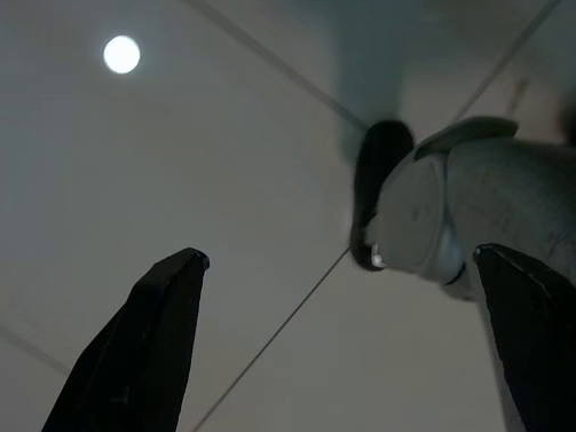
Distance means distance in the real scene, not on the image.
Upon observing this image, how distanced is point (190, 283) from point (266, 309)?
0.551 m

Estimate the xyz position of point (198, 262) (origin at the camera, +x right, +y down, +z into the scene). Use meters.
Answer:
(-0.020, 0.011, 0.105)

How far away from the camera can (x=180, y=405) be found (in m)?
0.090

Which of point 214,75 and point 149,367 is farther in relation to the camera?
point 214,75

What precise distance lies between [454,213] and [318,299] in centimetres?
42.1

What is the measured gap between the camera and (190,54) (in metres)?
0.552

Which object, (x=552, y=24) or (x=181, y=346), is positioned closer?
(x=181, y=346)

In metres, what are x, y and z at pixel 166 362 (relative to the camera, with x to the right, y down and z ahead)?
(-0.021, 0.026, 0.083)

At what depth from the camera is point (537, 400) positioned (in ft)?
0.275

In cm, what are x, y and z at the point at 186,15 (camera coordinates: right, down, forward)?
(-12.0, -23.5, 54.1)

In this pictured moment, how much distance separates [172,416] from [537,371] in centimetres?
6.7

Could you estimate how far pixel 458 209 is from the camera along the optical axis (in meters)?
0.219

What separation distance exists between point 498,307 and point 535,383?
0.020 metres

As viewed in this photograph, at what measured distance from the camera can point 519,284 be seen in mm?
92

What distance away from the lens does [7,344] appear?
69.4 cm

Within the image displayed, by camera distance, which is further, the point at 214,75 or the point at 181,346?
the point at 214,75

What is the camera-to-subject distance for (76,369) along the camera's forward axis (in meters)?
0.073

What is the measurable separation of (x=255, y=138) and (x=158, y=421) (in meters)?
0.515

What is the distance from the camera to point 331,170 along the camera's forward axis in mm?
583

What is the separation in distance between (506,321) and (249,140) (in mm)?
502

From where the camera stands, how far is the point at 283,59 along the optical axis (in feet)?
1.802
